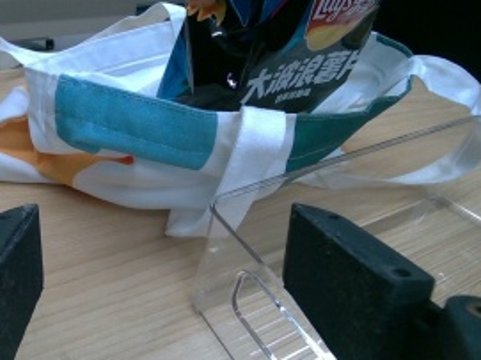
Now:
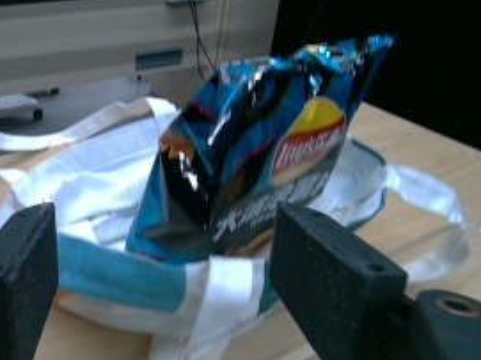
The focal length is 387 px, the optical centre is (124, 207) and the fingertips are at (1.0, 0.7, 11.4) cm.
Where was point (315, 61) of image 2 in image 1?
out of view
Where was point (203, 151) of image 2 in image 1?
out of view
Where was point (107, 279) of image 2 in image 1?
[133, 128]
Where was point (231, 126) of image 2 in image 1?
out of view
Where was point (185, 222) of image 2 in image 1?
[211, 85]
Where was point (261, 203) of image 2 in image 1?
[290, 72]
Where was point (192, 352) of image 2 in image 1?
[221, 196]
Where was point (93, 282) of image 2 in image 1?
[118, 133]
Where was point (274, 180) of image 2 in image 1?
[309, 36]
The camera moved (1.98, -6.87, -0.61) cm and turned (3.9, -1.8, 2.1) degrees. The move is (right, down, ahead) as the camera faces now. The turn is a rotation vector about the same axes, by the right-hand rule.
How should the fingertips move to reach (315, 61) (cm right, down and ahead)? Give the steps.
Match in image 1: out of view, so can't triangulate
Depth by eye ≈ 21.6 cm
Right of the camera ≈ 10.7 cm
Down from the camera ≈ -8.3 cm
Offset = (right, down, depth) - fingertips = (10.7, -8.3, 21.6) - (1.0, 0.7, 11.4) = (9.7, -9.0, 10.2) cm
Between the fingers? no
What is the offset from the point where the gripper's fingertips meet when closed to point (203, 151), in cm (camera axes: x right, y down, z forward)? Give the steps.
Match in image 1: out of view, so can't triangulate
Depth by eye ≈ 22.2 cm
Right of the camera = (x - centre x) × depth / focal length = (203 - 124) × 22.2 / 387 = 4.5 cm
Down from the camera = (y - centre y) × depth / focal length = (151 - 207) × 22.2 / 387 = -3.2 cm
Offset = (right, down, depth) - fingertips = (4.5, -3.2, 22.2) - (1.0, 0.7, 11.4) = (3.5, -3.9, 10.8) cm
Between the fingers? no
